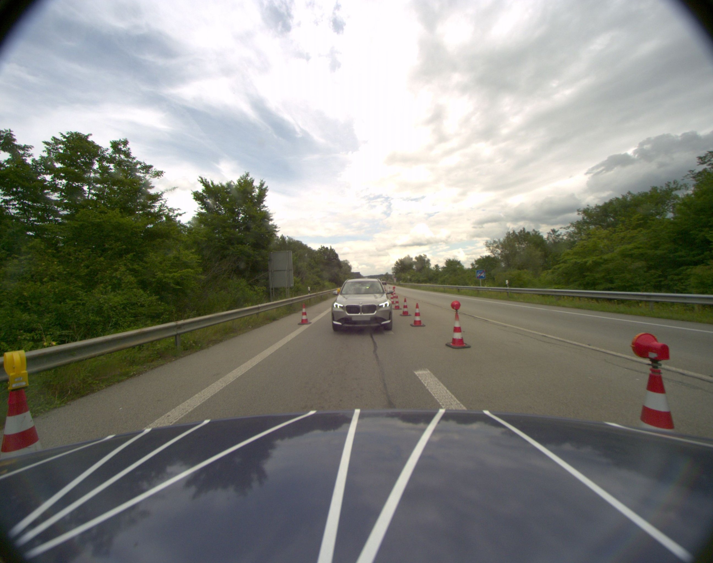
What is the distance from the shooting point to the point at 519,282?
75.3ft

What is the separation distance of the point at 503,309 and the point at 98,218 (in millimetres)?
16512

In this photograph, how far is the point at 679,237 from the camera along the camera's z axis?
13.7 m

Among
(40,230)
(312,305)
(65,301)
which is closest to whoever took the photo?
(65,301)

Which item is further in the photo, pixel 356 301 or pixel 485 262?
pixel 485 262

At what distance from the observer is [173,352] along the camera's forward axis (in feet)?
18.6

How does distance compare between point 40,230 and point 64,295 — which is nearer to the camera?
point 64,295

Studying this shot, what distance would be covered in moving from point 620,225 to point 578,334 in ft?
60.1

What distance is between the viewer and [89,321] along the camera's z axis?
18.7 feet

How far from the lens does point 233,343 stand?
7.17m

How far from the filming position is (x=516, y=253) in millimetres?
46065

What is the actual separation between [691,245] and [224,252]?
2624cm

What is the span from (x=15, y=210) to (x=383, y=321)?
1068 centimetres

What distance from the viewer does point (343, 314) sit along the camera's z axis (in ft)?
22.7

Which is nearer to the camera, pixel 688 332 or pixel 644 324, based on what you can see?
pixel 688 332

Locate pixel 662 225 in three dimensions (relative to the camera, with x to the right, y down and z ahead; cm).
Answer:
(1788, -345, 1468)

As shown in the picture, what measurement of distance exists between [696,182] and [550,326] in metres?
14.1

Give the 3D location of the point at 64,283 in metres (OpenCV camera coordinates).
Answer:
(-8.45, -0.04, 7.21)

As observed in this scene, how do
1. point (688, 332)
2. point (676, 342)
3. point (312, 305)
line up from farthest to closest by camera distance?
point (312, 305), point (688, 332), point (676, 342)

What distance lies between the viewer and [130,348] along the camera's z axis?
4.63 meters

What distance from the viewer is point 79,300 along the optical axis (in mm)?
6464

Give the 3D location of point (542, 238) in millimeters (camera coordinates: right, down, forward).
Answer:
(46362, -11496, 63002)

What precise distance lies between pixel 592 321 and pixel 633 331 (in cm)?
168
